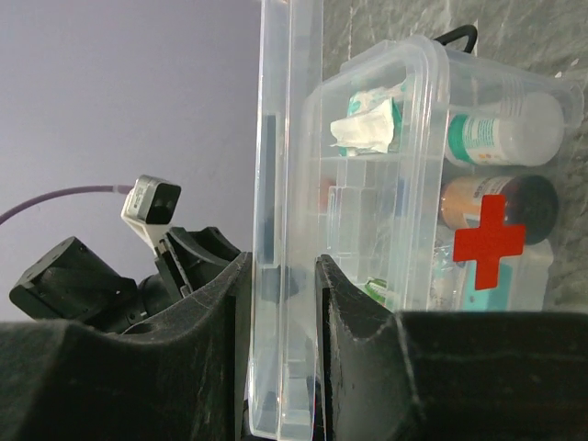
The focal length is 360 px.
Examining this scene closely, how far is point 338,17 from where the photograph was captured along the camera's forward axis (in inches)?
21.54

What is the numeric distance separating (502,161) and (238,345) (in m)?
0.199

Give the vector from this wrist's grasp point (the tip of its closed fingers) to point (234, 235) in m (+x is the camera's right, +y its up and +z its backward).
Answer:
(-0.136, -0.020, -0.609)

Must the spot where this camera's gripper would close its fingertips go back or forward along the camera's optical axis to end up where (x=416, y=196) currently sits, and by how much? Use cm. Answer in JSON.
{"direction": "forward", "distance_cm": 3.5}

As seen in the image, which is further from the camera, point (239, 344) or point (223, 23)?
point (223, 23)

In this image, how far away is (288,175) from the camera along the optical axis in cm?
13.8

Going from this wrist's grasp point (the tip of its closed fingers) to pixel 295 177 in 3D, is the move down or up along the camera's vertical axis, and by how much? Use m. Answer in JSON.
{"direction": "up", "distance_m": 0.032}

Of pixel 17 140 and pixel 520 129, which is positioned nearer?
pixel 520 129

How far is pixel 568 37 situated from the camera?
23.2 centimetres

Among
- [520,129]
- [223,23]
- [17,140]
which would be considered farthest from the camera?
[223,23]

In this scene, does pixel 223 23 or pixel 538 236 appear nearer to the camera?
pixel 538 236

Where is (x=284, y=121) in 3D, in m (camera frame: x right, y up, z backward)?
(-0.006, 0.037, -0.137)

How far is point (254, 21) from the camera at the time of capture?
30.44 inches

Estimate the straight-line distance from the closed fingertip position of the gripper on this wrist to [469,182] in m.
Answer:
0.138

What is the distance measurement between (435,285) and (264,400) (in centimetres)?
13.2

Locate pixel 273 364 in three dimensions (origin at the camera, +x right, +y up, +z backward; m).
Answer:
(-0.010, -0.054, -0.133)

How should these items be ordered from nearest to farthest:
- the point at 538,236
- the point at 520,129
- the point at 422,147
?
1. the point at 422,147
2. the point at 520,129
3. the point at 538,236

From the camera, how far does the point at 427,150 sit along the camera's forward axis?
0.183 metres

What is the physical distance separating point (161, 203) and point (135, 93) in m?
0.469

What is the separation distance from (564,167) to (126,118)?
27.52 inches

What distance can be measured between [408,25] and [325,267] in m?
0.362

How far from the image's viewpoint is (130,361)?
0.148 ft

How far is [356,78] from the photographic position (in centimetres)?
26.0

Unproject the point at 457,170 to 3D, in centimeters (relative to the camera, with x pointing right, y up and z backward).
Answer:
(9.8, 3.0, -22.6)

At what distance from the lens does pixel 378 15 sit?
1.447 ft

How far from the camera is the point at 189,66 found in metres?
0.728
